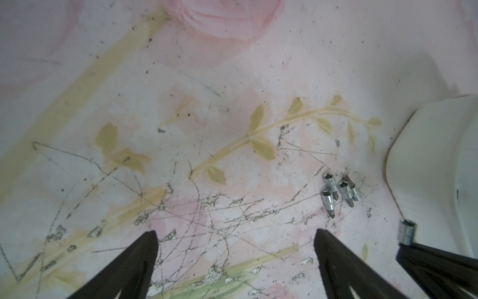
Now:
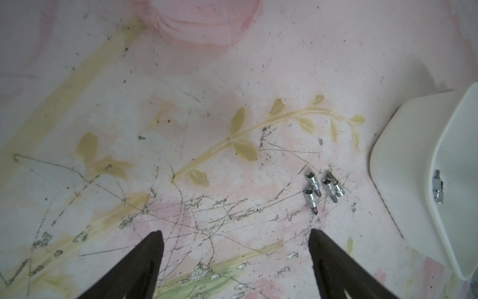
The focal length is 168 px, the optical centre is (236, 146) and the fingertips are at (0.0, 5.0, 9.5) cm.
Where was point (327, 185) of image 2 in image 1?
[343, 188]
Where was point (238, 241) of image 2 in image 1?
[253, 243]
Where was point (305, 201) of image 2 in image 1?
[322, 203]
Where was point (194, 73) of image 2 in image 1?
[216, 67]
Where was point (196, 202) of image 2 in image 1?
[213, 200]
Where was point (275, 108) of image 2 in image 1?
[294, 107]
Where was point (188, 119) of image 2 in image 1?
[208, 114]
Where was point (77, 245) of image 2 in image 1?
[91, 240]
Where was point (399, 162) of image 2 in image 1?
[418, 167]
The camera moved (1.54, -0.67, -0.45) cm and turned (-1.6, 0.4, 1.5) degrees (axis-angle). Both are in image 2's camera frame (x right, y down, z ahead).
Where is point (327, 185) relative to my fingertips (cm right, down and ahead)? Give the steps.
Same point in image 1: (343, 188)
Lens distortion: small
With the camera's turn undone = (343, 188) rotated by (1.6, -0.4, -1.5) degrees = (342, 180)
Disparity in x = 342 - 327 = 15 px
Pixels from centre = 342 - 236 = 106 px
Depth = (focal length * move right - pixels from centre * move ahead) / disparity = (168 * 1.54 - 106 * (-0.45)) / 15 = (258.72 - (-47.7)) / 15 = 306.42 / 15 = 20.4 cm
Right of the camera: about 11.0 cm
Down from the camera: about 4.5 cm
Offset = (right, down, depth) - fingertips = (11.0, 4.5, 20.4) - (0.0, 5.0, 9.5) = (11.0, -0.5, 10.9) cm
Between the fingers? no
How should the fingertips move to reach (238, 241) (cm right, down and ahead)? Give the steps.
Same point in image 1: (253, 243)
Lens distortion: small
With the camera's turn undone = (253, 243) rotated by (1.6, -0.4, -1.5) degrees = (254, 236)
Disparity in x = 254 - 238 = 16 px
Pixels from centre = 254 - 236 = 18 px
Depth = (focal length * move right - pixels from centre * move ahead) / disparity = (168 * 1.54 - 18 * (-0.45)) / 16 = (258.72 - (-8.1)) / 16 = 266.82 / 16 = 16.7 cm
Right of the camera: about 0.3 cm
Down from the camera: about 8.8 cm
Offset = (right, down, depth) - fingertips = (0.3, 8.8, 16.7) - (0.0, 5.0, 9.5) = (0.3, 3.8, 7.2) cm
Between the fingers? no
